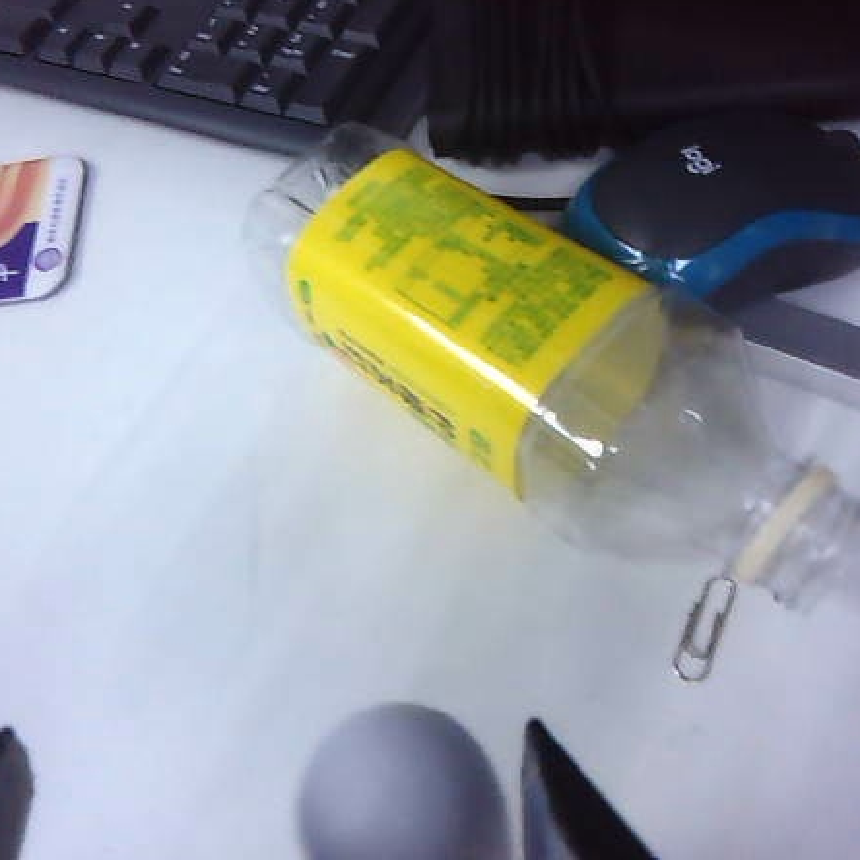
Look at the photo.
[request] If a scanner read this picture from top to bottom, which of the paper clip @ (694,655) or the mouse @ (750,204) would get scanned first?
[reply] the mouse
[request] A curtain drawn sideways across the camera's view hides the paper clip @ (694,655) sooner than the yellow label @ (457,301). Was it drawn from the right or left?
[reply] right
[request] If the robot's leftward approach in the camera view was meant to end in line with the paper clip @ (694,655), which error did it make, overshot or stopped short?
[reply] overshot
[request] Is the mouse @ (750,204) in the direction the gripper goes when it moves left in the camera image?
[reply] no
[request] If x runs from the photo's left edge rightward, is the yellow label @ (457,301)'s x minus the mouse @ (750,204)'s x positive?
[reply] no
